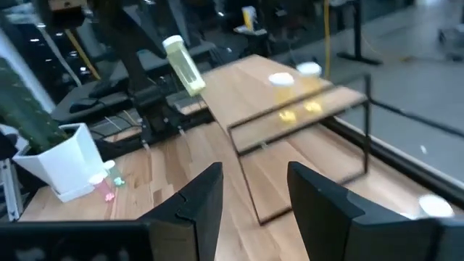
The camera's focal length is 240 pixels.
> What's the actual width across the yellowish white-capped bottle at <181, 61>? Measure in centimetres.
2
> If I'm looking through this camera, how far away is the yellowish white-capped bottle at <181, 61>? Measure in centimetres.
24
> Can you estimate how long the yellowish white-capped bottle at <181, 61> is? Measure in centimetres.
6
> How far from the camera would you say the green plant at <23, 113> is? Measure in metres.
0.45
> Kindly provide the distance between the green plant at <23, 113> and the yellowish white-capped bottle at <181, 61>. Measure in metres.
0.42
